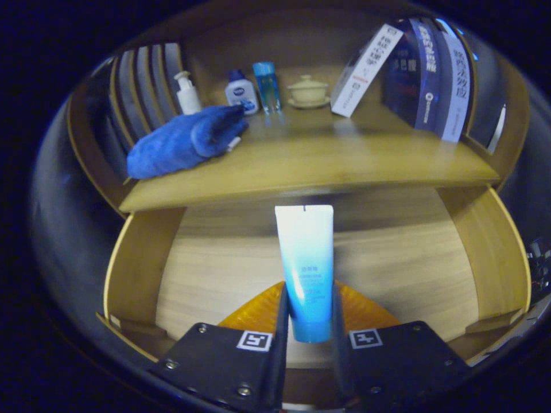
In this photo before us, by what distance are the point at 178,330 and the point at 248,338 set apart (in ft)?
1.080

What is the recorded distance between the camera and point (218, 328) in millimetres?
68

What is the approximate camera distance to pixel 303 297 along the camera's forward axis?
0.113m

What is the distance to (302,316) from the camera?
0.368 ft

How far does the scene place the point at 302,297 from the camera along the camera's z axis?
11.4cm

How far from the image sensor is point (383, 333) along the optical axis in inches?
2.04

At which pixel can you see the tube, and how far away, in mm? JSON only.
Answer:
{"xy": [305, 258], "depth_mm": 116}

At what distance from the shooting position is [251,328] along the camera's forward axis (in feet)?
0.243

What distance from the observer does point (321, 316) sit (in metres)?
0.110

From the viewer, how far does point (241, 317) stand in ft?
0.282

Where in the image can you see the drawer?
(134, 270)

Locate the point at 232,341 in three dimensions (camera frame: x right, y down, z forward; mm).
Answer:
(-22, 64, 58)

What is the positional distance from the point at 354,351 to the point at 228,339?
53 mm

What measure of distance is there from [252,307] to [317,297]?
0.045 m

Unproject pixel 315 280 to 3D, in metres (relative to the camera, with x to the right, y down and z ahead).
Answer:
(0.025, 0.057, 0.114)
